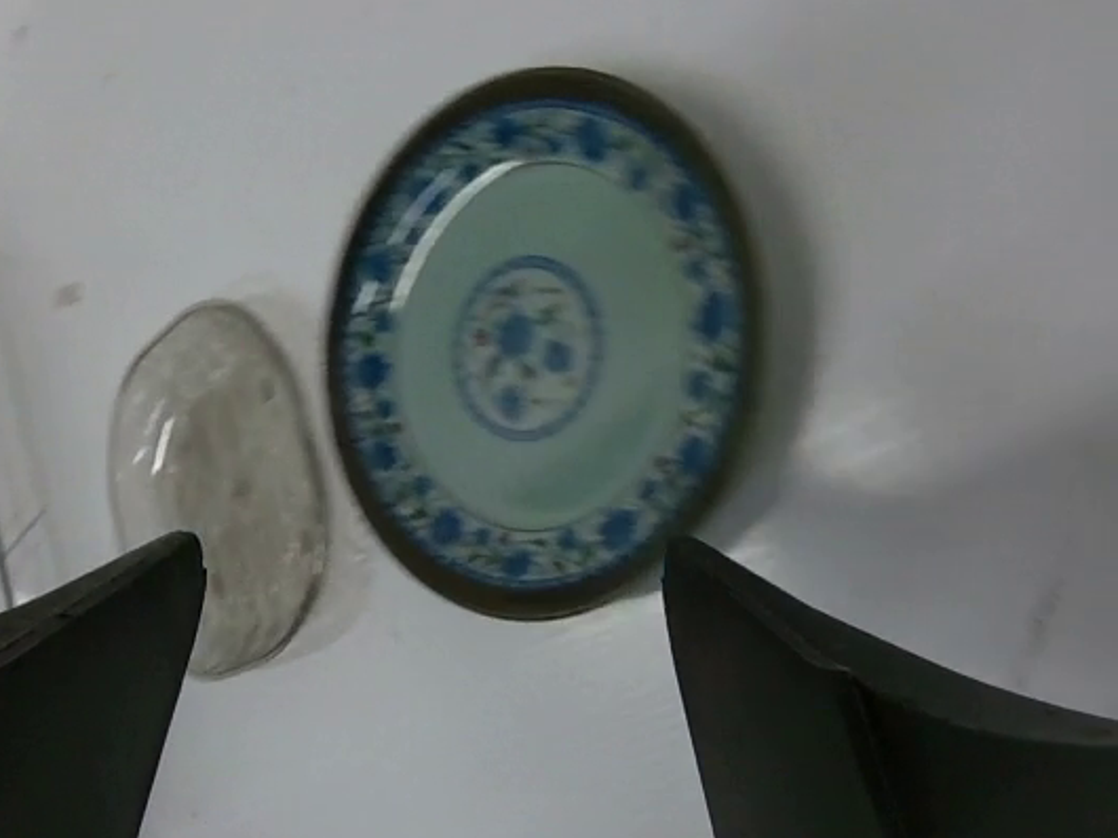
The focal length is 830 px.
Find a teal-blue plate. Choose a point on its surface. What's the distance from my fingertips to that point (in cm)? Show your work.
Where the fingertips would meet: pixel (428, 556), depth ≈ 14.9 cm
Teal-blue plate: pixel (543, 313), depth ≈ 23.5 cm
Forward = object depth - fingertip depth = 23.5 - 14.9 = 8.6 cm
Right of the fingertips ≈ 2.9 cm
Down from the fingertips ≈ -5.8 cm
Straight-line distance = sqrt(forward^2 + right^2 + down^2) = sqrt(8.6^2 + 2.9^2 + (-5.8)^2) = 10.8 cm
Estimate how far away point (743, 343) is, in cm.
19.1
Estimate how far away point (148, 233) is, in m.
0.383
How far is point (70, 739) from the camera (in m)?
0.100
